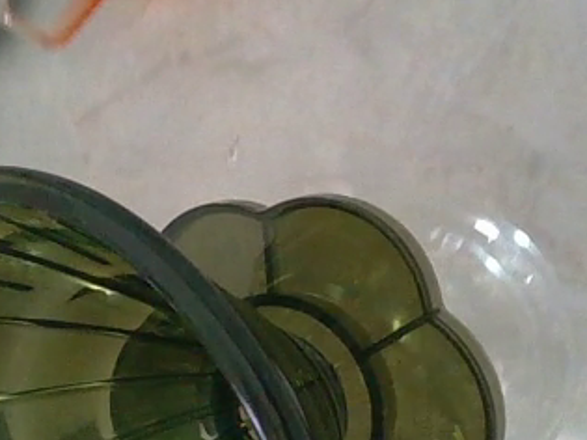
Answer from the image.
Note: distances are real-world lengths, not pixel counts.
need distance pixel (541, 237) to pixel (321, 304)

approximately 128 mm

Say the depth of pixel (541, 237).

approximately 252 mm

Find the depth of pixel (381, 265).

approximately 145 mm

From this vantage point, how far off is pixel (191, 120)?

approximately 328 mm

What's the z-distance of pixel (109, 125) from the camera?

approximately 354 mm

